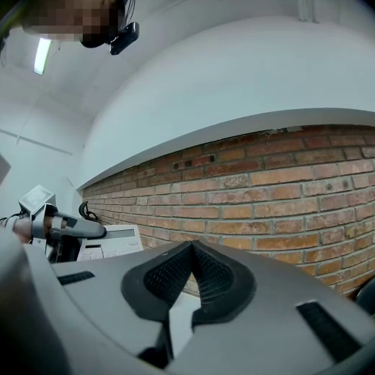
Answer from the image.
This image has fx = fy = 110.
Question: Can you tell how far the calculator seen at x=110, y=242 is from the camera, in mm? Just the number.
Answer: 198

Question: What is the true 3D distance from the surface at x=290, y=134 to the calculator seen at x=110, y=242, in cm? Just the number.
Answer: 66.6

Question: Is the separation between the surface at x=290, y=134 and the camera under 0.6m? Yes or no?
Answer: Yes

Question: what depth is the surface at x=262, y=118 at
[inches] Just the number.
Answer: 10.9

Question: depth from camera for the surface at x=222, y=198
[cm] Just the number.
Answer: 42.5

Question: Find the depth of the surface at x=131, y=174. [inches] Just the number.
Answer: 31.3

